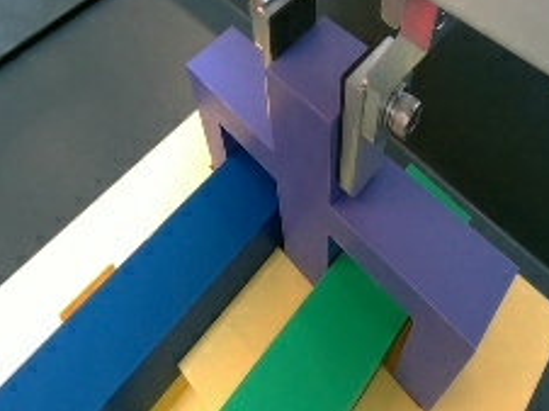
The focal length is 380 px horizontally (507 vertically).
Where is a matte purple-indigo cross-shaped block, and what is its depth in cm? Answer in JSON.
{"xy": [450, 280], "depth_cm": 13.2}
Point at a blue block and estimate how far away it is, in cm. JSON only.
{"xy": [105, 368], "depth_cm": 16.0}
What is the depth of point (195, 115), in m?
0.256
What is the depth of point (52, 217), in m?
0.289
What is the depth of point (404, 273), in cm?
13.3
